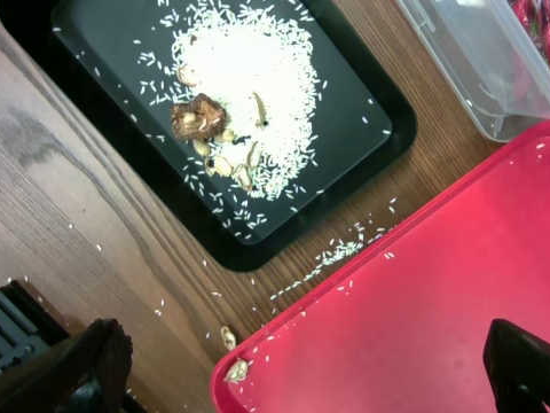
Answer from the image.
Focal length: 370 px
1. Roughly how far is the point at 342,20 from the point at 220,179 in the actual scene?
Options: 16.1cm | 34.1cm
16.1cm
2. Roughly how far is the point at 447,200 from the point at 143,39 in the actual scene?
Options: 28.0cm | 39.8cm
28.0cm
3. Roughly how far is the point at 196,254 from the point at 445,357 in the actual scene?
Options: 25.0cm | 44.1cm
25.0cm
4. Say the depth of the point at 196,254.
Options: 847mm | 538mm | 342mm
342mm
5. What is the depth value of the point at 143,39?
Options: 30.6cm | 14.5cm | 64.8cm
30.6cm
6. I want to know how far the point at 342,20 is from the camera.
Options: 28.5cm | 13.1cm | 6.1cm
28.5cm
